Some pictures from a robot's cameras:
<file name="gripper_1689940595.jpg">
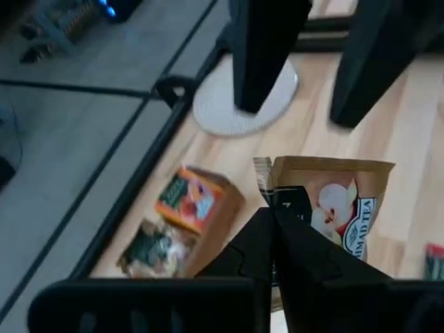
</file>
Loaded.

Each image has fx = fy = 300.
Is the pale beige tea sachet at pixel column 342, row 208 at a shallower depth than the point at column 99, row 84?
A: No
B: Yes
B
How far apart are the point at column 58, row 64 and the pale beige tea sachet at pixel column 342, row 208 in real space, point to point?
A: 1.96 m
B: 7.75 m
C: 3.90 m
C
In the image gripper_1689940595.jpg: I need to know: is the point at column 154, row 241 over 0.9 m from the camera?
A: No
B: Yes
A
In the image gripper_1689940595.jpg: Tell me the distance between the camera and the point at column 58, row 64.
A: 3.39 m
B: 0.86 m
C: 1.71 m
A
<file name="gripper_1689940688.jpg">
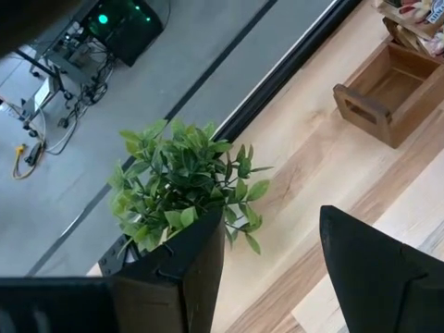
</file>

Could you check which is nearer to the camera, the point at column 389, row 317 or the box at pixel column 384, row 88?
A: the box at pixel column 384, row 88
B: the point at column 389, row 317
B
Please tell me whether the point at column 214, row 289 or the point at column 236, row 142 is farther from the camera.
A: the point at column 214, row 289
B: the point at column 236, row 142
B
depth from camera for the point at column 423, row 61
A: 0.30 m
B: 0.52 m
A
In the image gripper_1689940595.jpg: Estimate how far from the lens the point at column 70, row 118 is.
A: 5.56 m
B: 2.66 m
B
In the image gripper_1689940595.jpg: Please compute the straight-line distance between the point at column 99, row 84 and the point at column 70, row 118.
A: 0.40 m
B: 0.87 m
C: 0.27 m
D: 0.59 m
A
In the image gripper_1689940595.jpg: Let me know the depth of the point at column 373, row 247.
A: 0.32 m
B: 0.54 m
A
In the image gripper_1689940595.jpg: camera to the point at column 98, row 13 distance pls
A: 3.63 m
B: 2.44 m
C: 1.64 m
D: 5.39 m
A
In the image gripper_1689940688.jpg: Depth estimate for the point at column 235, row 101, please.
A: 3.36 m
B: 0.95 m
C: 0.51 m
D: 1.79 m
D
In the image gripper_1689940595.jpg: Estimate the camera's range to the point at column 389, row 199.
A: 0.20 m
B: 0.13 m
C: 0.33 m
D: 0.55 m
C
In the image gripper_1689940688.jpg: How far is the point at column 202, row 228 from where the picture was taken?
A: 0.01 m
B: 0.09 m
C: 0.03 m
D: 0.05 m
B
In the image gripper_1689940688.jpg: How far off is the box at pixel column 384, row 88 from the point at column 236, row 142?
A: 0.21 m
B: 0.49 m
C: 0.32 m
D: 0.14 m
A
